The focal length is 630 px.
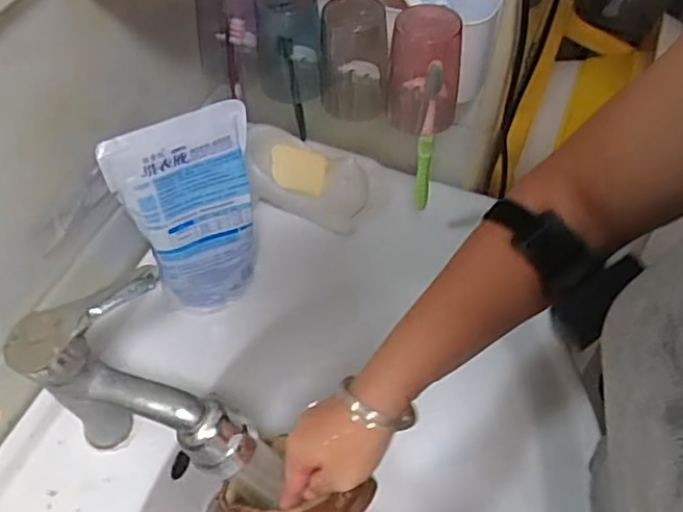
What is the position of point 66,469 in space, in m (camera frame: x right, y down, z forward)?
(-0.242, 0.188, 0.553)

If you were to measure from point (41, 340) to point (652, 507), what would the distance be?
0.384m

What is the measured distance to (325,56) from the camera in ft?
1.921

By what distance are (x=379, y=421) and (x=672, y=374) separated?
0.668 ft

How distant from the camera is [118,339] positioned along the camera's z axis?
61.8 centimetres

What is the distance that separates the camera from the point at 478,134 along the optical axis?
70.2cm

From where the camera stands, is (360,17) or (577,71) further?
(577,71)

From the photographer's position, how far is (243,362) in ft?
2.123

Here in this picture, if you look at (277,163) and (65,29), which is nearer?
(65,29)

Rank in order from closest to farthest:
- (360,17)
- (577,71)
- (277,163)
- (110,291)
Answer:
1. (110,291)
2. (360,17)
3. (277,163)
4. (577,71)

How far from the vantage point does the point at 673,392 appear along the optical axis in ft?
0.987

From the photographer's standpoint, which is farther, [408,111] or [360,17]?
[408,111]

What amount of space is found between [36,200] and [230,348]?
23.6cm

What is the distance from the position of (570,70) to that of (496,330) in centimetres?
71.5

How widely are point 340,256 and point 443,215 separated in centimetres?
12.9

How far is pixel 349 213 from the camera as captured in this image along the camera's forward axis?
0.723 m

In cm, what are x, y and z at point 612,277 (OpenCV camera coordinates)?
(18.6, 1.5, 43.6)

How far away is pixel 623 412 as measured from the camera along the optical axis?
0.343 m

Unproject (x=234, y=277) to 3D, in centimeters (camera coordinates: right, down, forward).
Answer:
(-10.5, 2.1, 62.2)

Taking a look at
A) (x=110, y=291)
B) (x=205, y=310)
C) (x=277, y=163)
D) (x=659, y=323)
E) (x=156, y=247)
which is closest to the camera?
(x=659, y=323)

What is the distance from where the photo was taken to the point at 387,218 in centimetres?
73.3

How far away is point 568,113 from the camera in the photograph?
1.023m

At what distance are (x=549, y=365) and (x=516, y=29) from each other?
315 millimetres
